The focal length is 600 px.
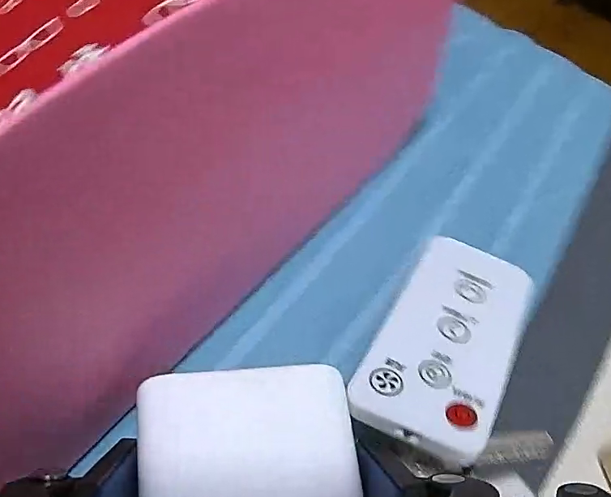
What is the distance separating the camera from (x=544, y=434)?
17.4cm

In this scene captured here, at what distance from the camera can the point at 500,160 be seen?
0.794 feet

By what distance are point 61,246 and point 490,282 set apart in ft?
0.45

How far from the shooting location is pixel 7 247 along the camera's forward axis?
0.290 ft

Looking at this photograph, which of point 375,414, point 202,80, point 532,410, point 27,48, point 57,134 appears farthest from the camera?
point 27,48

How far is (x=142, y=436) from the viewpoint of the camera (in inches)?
4.70

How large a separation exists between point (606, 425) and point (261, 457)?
12.9cm

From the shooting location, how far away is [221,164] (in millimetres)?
131

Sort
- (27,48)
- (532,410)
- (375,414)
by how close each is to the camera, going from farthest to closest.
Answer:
(27,48) > (532,410) > (375,414)

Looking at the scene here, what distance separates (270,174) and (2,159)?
8.2 cm

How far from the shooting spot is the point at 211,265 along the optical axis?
0.15 meters

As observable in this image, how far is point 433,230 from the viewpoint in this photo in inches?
8.42

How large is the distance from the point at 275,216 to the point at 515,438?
0.10 metres

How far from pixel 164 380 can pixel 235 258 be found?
0.04 meters

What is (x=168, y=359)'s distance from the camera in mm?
162

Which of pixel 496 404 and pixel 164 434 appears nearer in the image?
pixel 164 434

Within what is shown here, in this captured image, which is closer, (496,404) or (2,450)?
(2,450)

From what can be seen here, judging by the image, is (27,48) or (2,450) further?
(27,48)

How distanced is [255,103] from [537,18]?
1249mm

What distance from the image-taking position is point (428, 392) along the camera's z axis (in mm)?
153

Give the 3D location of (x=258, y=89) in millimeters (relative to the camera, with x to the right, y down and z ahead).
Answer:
(-10, -34, 127)

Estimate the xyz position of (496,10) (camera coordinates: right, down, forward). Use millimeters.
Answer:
(404, -501, 1154)

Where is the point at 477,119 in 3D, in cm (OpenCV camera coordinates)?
(7.6, -5.8, 25.7)
